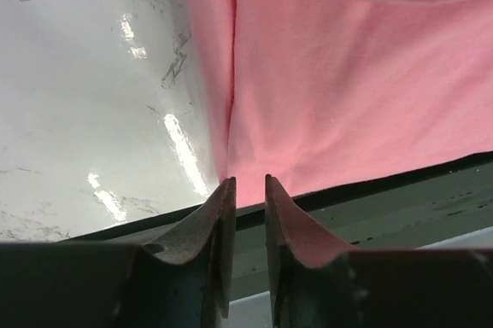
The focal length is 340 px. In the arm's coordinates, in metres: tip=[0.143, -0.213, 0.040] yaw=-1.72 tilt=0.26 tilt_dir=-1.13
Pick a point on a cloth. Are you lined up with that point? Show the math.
Cloth: pixel (342, 83)
Where the gripper would land: (240, 155)
Offset right in the image: about 0.046 m
Offset up in the image: about 0.034 m
Image right, in the arm's axes = (cos(yaw), sin(yaw)) = (cos(-1.72), sin(-1.72)) = (-0.149, -0.989)
Image up, in the arm's axes = (-sin(yaw), cos(yaw)) = (0.989, -0.149)
Move = offset right * image right + offset up * image up = 0.046 * (-0.149, -0.989) + 0.034 * (0.989, -0.149) = (0.027, -0.051) m
Goal = tip + move = (0.143, -0.213) + (0.027, -0.051) = (0.170, -0.264) m
Distance to move = sqrt(0.027^2 + (-0.051)^2) = 0.058 m
Lined up (within 0.02 m)? 0.058 >= 0.02, so no
